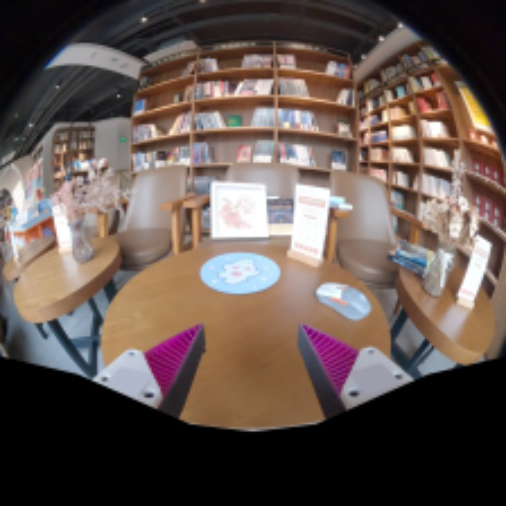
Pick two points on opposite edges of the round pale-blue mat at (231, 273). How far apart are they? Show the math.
Physical size ~ 20.0 cm
Edges: (199, 273), (278, 273)
Size in the image = 278 - 199 = 79 px
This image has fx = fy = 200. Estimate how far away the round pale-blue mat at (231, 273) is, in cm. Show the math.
Distance = focal length * physical size / size in the image = 200 * 20.0 / 79 = 50.6 cm
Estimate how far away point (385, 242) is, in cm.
102.7
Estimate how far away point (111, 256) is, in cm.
53.6
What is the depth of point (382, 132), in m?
2.268
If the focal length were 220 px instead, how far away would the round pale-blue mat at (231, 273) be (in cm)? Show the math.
Distance = focal length * physical size / size in the image = 220 * 20.0 / 79 = 55.7 cm
